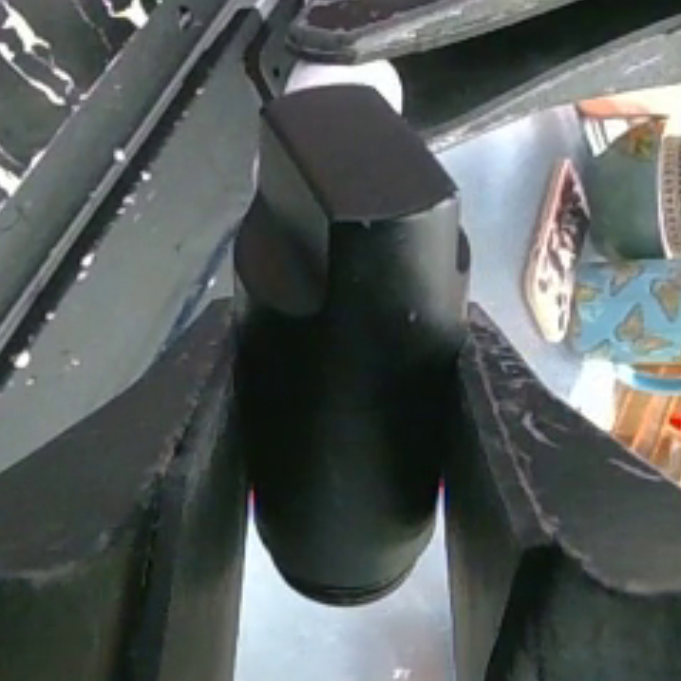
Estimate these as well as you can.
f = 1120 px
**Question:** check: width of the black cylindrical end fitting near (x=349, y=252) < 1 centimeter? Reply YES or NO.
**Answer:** NO

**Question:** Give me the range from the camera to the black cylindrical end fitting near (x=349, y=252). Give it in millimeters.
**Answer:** Around 104 millimeters

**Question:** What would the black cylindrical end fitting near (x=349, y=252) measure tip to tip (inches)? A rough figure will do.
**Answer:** Around 2 inches

